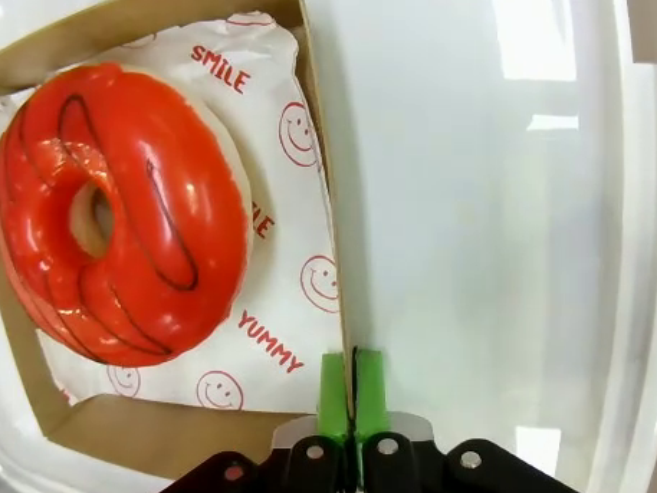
The camera's distance to the point at (293, 55) comes out to 13.1 cm.
In the comparison between the point at (3, 372) and the point at (411, 239), the closer to the camera is the point at (411, 239).
The point at (391, 158) lies at roughly 13.8 cm from the camera.
